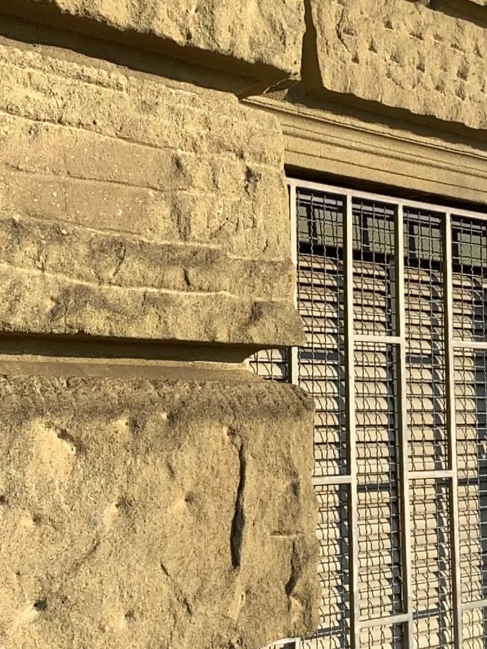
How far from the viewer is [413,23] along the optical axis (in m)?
2.57

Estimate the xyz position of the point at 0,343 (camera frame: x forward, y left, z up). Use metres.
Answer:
(1.51, 0.37, -0.03)

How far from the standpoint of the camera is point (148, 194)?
1617 millimetres

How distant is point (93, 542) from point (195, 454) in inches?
8.8

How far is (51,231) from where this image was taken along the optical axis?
1491mm

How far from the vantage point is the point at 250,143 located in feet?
5.87

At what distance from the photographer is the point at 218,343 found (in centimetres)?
174

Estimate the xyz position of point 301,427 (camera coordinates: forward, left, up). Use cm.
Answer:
(175, -10, -18)

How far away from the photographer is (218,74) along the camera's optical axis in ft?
6.75

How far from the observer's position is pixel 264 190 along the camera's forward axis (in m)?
1.79

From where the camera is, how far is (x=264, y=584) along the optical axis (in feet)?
5.38

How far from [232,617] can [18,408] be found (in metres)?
0.49

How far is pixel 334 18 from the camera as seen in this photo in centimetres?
239

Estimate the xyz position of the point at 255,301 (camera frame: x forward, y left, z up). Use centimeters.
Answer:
(170, -2, 4)
